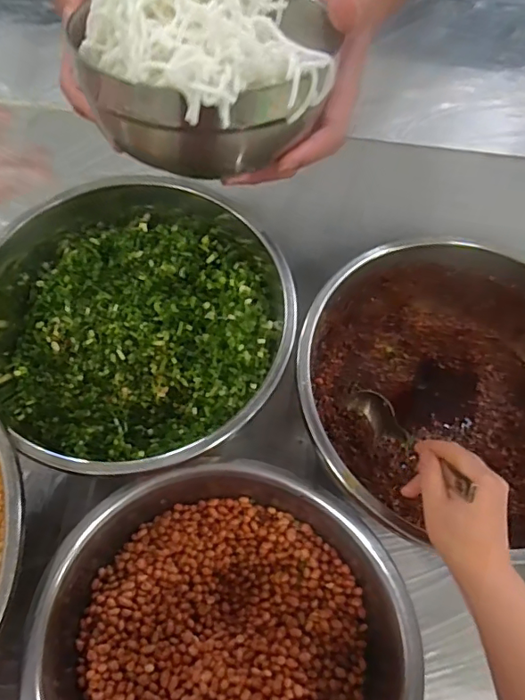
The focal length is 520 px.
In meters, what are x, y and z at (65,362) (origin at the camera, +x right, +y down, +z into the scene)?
(-0.247, 0.017, 0.633)

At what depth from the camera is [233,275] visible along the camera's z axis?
62.8 centimetres

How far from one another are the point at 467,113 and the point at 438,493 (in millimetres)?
399

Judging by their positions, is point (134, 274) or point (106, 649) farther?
point (134, 274)

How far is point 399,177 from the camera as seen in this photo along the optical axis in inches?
22.77

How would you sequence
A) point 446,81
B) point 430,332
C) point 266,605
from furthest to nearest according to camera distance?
point 430,332 > point 446,81 > point 266,605

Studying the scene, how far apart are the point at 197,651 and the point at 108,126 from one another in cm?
47.5

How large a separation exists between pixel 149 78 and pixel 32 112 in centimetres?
33.1

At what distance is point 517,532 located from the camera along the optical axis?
1.763 feet

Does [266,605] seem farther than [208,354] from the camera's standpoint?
No

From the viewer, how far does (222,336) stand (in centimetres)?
59.5

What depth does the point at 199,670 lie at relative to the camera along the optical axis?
0.472 m

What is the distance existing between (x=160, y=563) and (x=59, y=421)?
197 millimetres

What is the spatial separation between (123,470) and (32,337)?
24.4cm

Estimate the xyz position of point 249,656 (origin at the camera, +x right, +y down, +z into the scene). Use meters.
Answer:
(-0.013, 0.304, 0.482)

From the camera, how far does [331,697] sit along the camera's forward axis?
0.466 meters

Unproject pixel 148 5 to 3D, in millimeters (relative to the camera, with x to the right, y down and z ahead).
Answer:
(-68, -199, 325)

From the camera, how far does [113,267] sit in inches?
25.61

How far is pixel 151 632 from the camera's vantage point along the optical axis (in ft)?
1.616

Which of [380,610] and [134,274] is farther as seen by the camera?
[134,274]

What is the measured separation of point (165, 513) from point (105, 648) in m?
0.148

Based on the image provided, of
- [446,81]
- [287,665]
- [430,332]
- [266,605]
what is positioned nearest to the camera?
[287,665]

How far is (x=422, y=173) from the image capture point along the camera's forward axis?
1.891ft
